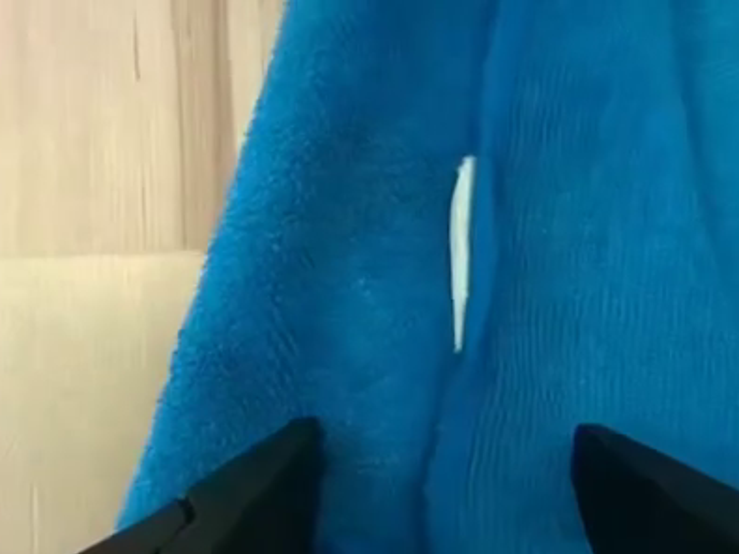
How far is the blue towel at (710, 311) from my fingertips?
5.8 cm
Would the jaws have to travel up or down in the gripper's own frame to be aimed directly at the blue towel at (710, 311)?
up
